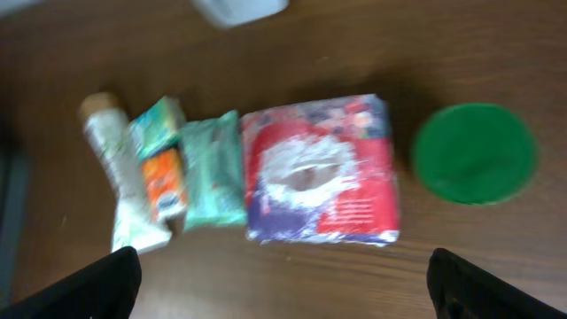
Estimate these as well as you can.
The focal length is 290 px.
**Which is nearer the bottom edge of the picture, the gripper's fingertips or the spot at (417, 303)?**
The spot at (417, 303).

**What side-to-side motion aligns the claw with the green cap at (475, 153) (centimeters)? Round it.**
Right 12 cm.

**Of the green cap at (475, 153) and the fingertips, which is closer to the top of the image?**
The green cap at (475, 153).

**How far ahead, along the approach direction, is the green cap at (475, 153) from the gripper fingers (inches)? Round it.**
4 in.

